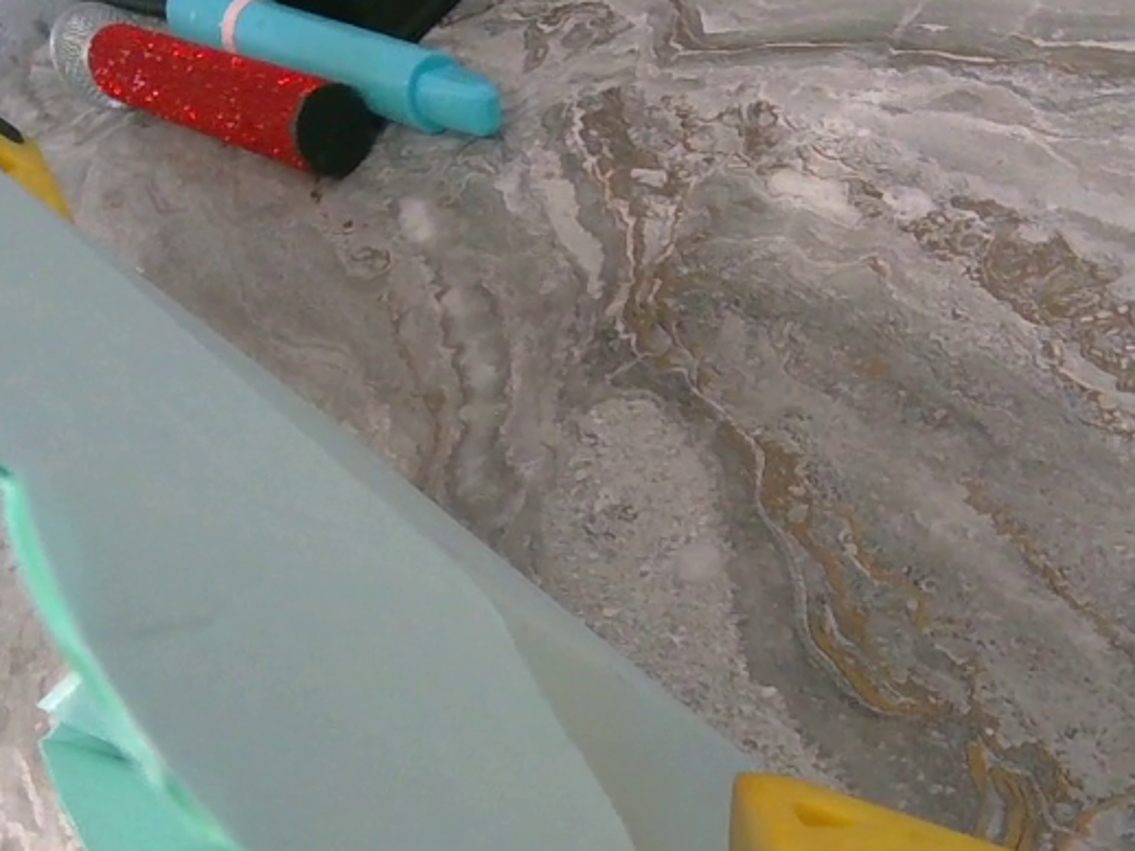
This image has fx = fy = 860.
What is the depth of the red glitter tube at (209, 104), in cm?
39.4
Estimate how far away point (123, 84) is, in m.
0.428
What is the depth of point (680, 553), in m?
0.230
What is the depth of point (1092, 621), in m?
0.189
